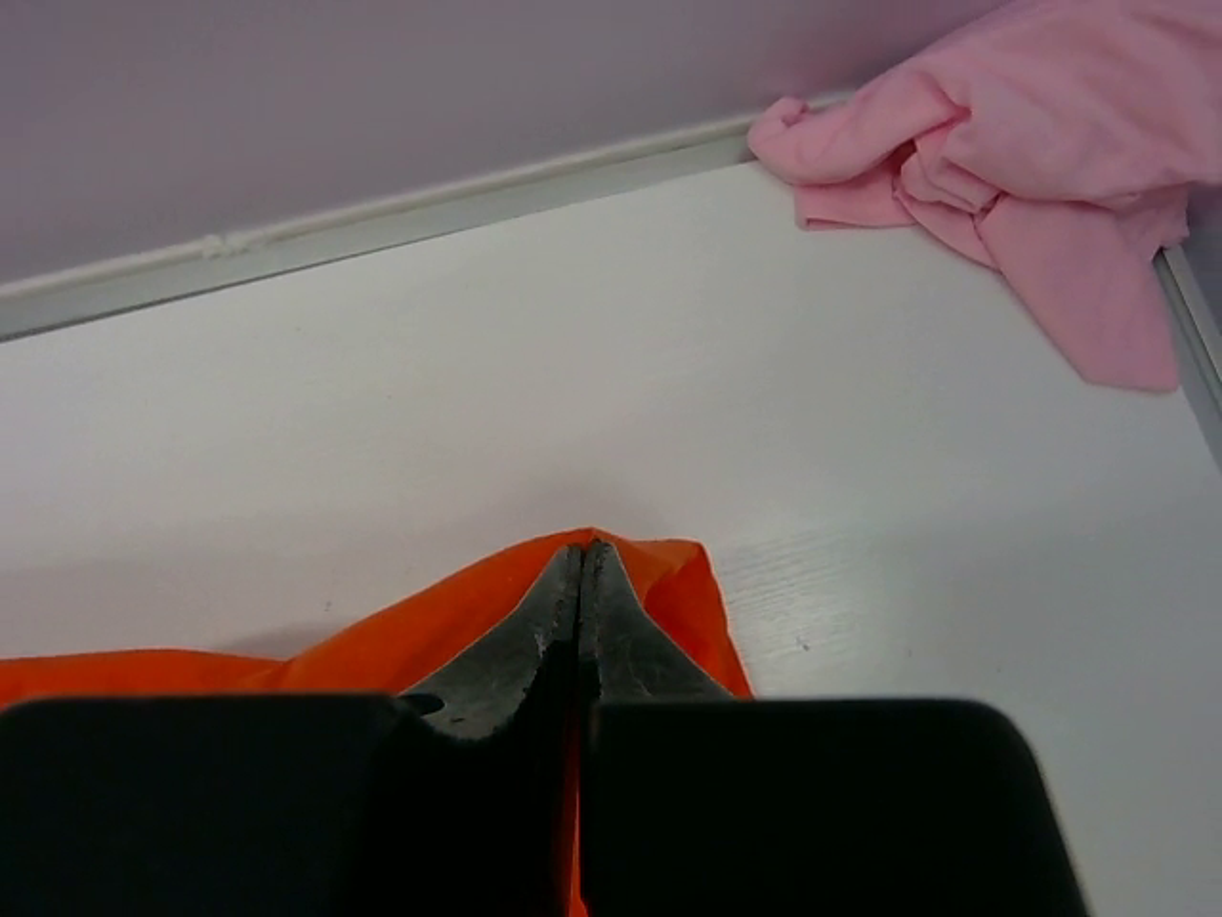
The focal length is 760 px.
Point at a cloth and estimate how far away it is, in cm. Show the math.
Pixel: (1045, 138)
Edge pixels: (797, 195), (1186, 195)
Span in the image = 1186 - 797 = 389 px
Physical span ~ 19.6 cm
Distance = focal length * physical span / span in the image = 760 * 19.6 / 389 = 38.3 cm
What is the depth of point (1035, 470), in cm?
37.2
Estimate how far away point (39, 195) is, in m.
0.38
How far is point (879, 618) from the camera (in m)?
0.36
